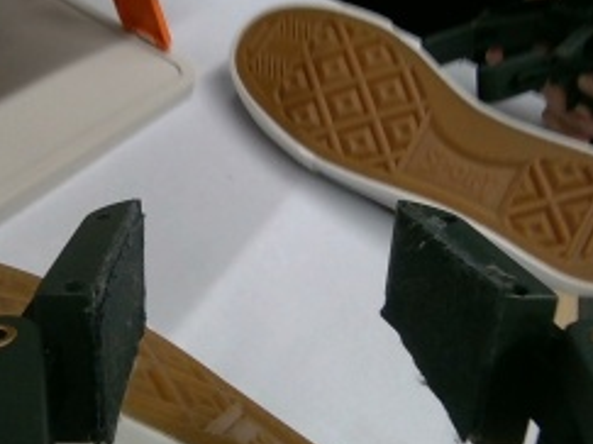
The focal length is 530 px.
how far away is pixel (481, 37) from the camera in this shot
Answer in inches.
I'd say 15.4 inches.
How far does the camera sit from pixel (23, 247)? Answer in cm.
Estimated at 20.9 centimetres.
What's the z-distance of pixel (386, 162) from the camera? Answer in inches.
Roughly 11.3 inches.
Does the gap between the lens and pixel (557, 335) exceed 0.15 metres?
no
